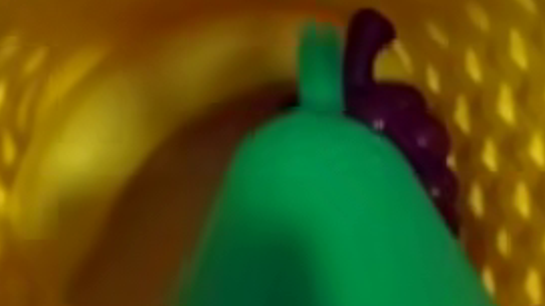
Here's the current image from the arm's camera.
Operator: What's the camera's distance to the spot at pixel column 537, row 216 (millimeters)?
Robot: About 223 millimeters from the camera.
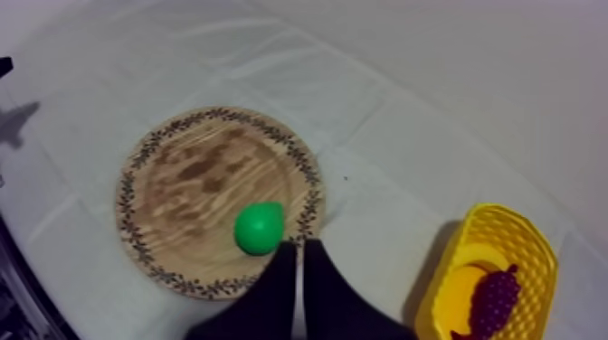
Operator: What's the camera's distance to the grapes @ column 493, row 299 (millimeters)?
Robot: About 422 millimeters from the camera.
